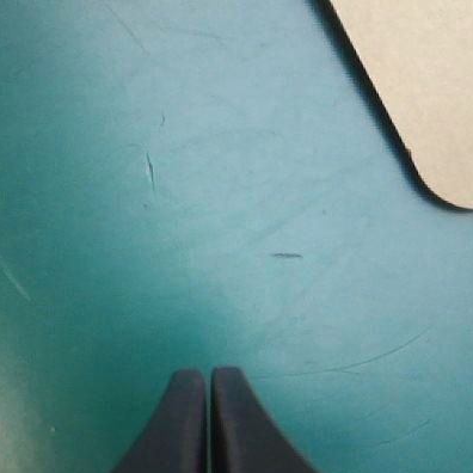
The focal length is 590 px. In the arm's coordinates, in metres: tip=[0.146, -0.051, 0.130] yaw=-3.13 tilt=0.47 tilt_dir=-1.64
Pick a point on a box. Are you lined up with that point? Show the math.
Box: at (471, 96)
Going straight down, the gripper lands at: (200, 381)
Gap right in the picture ≈ 0.089 m
Gap up in the picture ≈ 0.087 m
Picture right, in the arm's axes = (cos(yaw), sin(yaw)) = (cos(-3.13), sin(-3.13)) = (-1.000, -0.012)
Picture up, in the arm's axes = (-sin(yaw), cos(yaw)) = (0.012, -1.000)
Move = gap right × picture right + gap up × picture up = 0.089 × (-1.000, -0.012) + 0.087 × (0.012, -1.000) = (-0.088, -0.088) m
Goal = tip + move = (0.146, -0.051) + (-0.088, -0.088) = (0.058, -0.139) m
Distance to move = √((-0.088)² + (-0.088)²) = 0.124 m
Lined up (within 0.02 m)? 0.124 ≥ 0.02, so no
